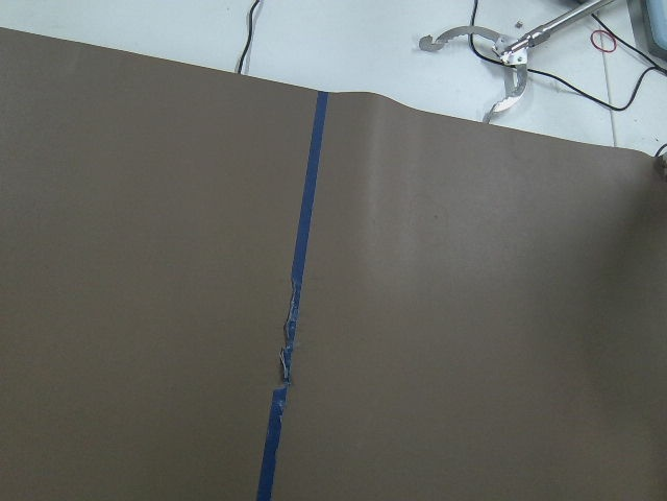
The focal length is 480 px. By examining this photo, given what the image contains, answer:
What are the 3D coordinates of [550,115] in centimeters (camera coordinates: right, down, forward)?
(29.0, -18.5, 64.8)

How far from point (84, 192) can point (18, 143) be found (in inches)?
2.90

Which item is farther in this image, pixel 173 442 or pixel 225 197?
pixel 225 197

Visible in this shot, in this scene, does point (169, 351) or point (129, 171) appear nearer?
point (169, 351)

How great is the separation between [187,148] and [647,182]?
0.463 m

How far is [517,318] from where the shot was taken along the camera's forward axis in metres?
0.427

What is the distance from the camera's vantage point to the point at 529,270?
0.445 meters

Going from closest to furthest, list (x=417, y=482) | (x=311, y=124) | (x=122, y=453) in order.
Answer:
(x=122, y=453) < (x=417, y=482) < (x=311, y=124)

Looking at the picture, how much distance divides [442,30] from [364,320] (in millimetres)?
464

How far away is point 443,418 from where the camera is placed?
1.268 feet

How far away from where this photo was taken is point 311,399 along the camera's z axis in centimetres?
37.5

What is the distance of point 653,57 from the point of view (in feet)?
2.367

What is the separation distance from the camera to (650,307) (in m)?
0.452

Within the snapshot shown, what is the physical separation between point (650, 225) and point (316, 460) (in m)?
0.397

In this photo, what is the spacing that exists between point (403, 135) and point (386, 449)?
0.286 meters

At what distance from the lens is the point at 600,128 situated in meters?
0.654

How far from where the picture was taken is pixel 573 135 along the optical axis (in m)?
0.643

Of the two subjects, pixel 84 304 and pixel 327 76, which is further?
pixel 327 76

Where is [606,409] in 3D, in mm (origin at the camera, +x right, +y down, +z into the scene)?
(231, 133, 411)

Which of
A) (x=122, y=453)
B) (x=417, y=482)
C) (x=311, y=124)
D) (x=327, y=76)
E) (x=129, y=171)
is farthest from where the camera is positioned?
(x=327, y=76)

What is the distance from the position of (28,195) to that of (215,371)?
21.1 centimetres

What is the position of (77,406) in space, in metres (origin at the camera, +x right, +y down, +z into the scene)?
(-0.184, 0.110, 0.347)

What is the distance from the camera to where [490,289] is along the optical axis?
432 millimetres
